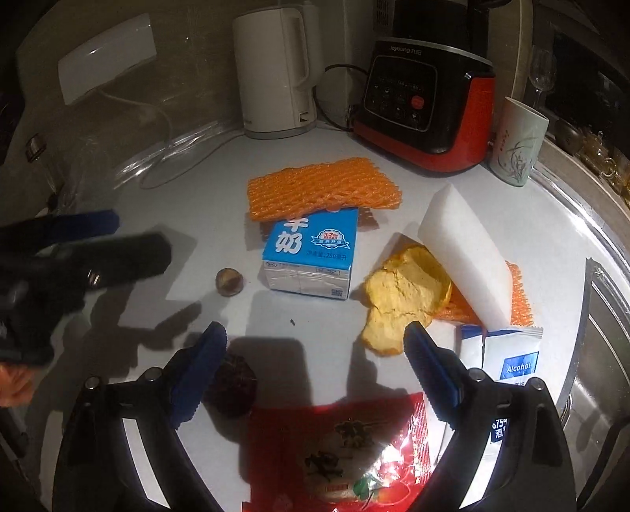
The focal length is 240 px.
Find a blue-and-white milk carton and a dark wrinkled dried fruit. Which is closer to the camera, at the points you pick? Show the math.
Blue-and-white milk carton: at (311, 252), depth ≈ 16.8 cm
Dark wrinkled dried fruit: at (235, 390), depth ≈ 13.4 cm
Compare the depths: 13.4 < 16.8
Closer: dark wrinkled dried fruit
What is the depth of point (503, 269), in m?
0.147
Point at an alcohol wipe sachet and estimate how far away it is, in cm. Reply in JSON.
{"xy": [512, 358], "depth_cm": 12.4}
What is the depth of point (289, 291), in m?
0.201
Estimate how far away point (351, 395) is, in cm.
14.5
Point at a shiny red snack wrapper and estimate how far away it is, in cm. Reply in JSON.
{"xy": [339, 445], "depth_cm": 11.9}
